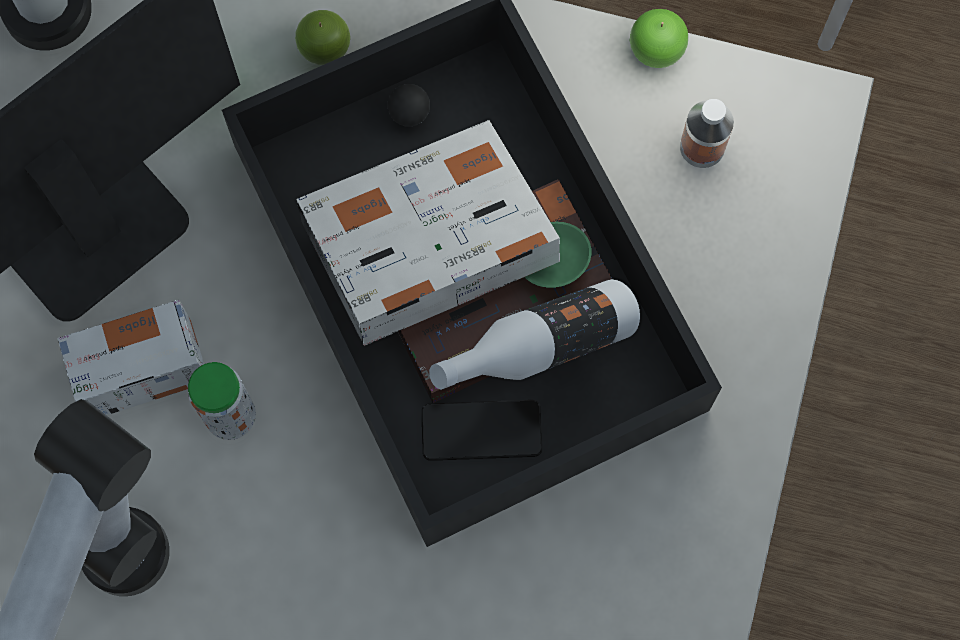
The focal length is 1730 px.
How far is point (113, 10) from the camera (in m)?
2.37
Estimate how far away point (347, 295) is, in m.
2.11
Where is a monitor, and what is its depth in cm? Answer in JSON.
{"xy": [105, 152], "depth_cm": 212.4}
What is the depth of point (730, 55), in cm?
234.9
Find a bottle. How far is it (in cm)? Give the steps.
Position in the image: (546, 335)
Edge pixels: (522, 311), (545, 369)
Size in the image = √((545 − 522)² + (369 − 311)²) = 62 px
Actual size ≈ 7.3 cm
Distance = focal length × actual size ÷ size in the image = 1730 × 7.3 ÷ 62 = 203.7 cm
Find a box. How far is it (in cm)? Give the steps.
Position in the image: (132, 358)
Edge pixels: (69, 380), (196, 340)
Size in the image = √((196 − 69)² + (380 − 340)²) = 133 px
Actual size ≈ 16.2 cm
Distance = focal length × actual size ÷ size in the image = 1730 × 16.2 ÷ 133 = 210.7 cm
